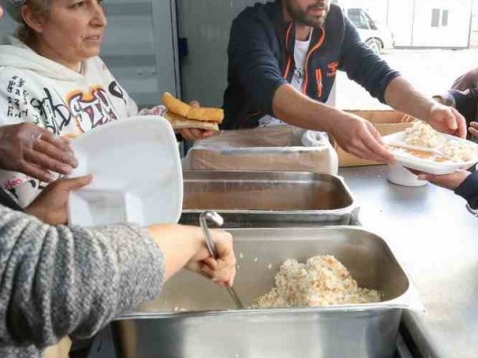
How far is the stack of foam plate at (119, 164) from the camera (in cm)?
118.8
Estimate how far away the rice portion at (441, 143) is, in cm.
206.1
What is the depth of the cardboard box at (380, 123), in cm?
249.0
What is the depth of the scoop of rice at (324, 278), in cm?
129.4
